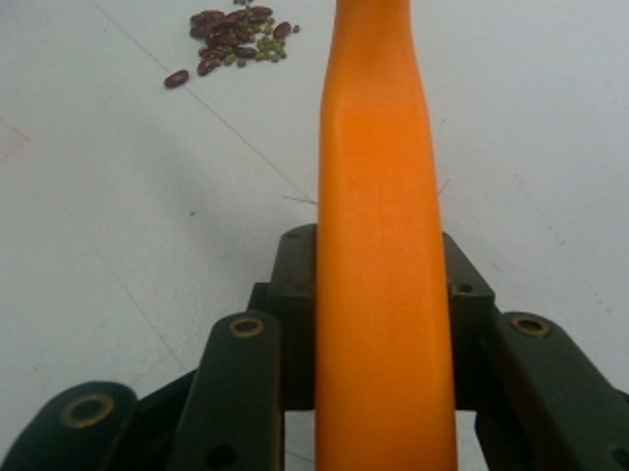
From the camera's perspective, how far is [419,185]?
0.080 m

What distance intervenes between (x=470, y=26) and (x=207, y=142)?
7.35 inches

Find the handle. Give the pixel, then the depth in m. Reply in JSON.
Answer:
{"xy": [376, 126], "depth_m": 0.085}

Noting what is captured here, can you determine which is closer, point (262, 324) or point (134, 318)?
point (262, 324)

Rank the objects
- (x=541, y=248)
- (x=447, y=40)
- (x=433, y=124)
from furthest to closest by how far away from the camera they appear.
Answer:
(x=447, y=40), (x=433, y=124), (x=541, y=248)

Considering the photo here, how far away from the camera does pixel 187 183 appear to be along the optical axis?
21.9 cm

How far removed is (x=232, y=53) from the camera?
26.3cm

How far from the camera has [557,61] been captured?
25.7cm

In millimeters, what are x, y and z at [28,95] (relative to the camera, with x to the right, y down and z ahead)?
(-168, -82, 252)

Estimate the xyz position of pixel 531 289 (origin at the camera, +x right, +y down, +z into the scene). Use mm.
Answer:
(97, 24, 187)

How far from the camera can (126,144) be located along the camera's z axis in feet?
0.762

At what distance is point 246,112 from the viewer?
241 millimetres

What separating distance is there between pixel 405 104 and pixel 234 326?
0.055 m

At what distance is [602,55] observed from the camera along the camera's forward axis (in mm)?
258

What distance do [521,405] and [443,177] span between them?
172mm

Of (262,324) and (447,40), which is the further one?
(447,40)

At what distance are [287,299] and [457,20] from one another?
0.271 m

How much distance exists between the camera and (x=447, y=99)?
24.4cm
